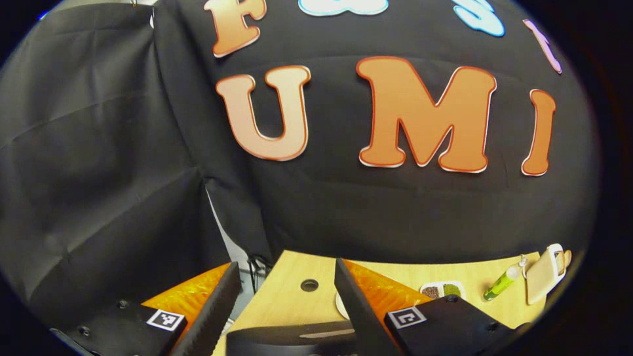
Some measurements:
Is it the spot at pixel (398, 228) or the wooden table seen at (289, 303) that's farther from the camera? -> Farther: the spot at pixel (398, 228)
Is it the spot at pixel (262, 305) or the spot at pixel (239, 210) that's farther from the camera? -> Farther: the spot at pixel (239, 210)
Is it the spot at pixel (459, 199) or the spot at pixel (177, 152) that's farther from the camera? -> Farther: the spot at pixel (177, 152)
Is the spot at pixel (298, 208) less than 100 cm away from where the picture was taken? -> Yes
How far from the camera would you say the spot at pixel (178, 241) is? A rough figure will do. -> Roughly 66 cm from the viewpoint.
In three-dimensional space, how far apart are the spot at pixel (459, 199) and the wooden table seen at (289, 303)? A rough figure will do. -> Approximately 58 cm.
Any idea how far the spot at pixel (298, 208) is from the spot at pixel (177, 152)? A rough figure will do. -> About 53 cm.
